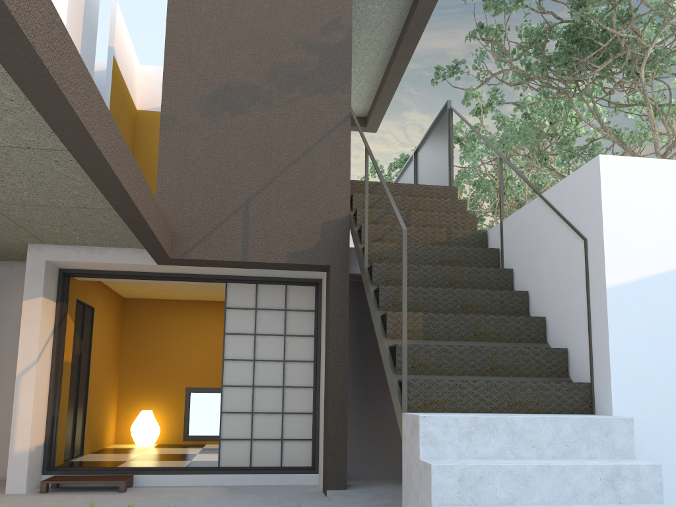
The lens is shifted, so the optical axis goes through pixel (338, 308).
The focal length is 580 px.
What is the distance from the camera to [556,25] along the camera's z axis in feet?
20.8

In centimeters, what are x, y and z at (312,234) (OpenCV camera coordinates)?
(-23, -67, 532)

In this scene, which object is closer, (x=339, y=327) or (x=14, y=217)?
(x=14, y=217)

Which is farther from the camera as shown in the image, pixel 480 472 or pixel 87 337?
pixel 87 337

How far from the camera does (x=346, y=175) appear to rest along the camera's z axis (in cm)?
544

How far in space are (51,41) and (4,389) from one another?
15.4ft

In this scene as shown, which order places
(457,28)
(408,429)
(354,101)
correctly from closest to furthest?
(408,429), (354,101), (457,28)

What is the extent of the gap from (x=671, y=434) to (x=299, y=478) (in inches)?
135

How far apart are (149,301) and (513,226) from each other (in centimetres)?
567

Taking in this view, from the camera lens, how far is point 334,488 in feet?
16.5

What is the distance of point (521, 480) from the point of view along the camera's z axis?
2723 millimetres

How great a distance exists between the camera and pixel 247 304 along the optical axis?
5.93 metres

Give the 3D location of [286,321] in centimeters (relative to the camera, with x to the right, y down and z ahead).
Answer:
(-53, 14, 596)

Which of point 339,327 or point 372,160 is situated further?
point 339,327

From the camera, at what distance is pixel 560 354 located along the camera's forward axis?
367cm

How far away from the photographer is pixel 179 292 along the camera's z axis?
7884mm

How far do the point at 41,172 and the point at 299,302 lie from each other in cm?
295

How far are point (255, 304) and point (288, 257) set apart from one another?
874 mm

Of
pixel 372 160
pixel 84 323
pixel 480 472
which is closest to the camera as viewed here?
pixel 480 472

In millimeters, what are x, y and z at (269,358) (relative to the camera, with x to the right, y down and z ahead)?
(-690, 507, 5887)

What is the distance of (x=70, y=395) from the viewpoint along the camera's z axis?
616cm

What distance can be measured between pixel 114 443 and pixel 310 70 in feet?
18.5

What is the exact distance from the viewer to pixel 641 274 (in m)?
3.35
